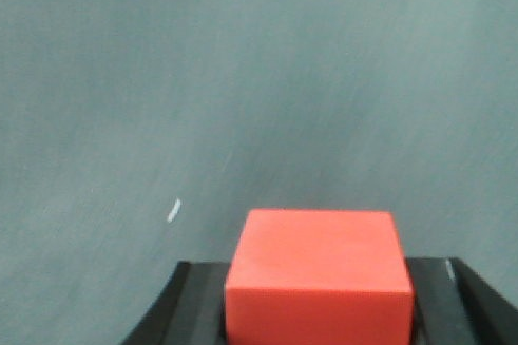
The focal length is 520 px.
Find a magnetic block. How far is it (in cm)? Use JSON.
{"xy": [320, 291], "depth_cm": 9.2}
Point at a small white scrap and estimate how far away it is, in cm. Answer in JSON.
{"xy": [177, 203], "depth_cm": 30.0}
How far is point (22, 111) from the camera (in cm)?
34.3
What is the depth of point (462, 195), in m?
0.275
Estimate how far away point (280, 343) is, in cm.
9.6
